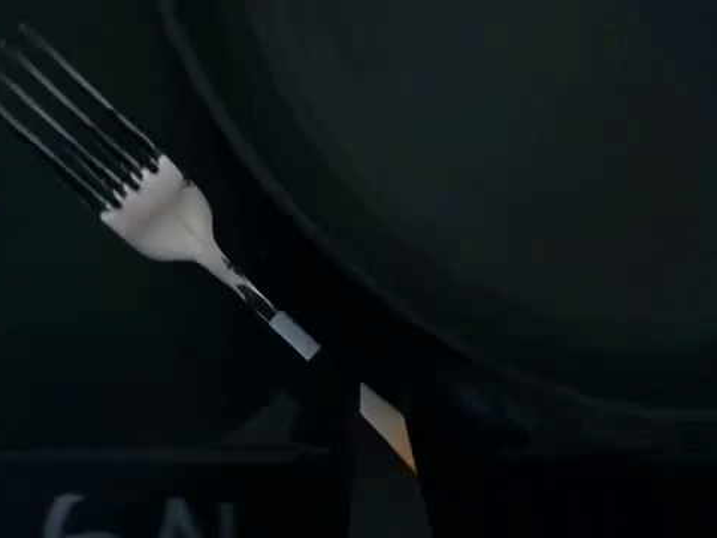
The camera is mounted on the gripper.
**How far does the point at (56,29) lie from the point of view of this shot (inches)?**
4.5 inches

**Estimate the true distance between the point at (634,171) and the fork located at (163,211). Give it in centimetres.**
13.7 centimetres

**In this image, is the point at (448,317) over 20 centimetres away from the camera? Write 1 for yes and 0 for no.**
0

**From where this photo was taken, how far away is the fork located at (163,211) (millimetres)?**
118 millimetres

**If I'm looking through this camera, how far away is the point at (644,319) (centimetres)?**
14.8 centimetres

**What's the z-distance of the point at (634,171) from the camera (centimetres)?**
15.0 centimetres

